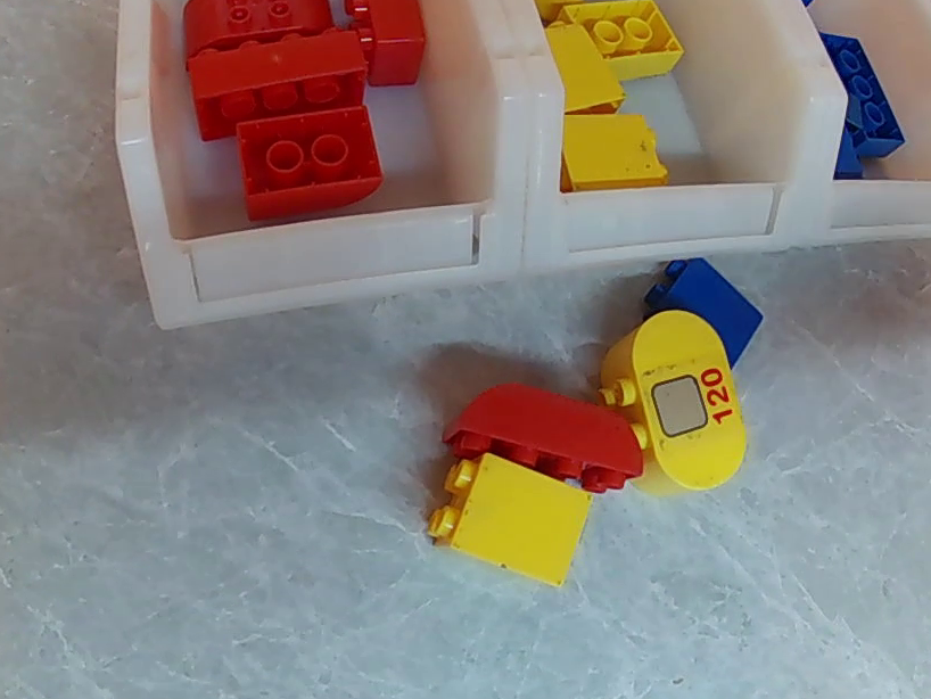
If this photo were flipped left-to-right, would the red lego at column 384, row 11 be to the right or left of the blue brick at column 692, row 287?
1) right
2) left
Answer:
1)
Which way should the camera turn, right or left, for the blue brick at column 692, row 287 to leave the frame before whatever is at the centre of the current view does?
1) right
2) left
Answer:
2)
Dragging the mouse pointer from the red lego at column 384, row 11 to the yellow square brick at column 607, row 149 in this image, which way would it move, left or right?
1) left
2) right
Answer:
2)
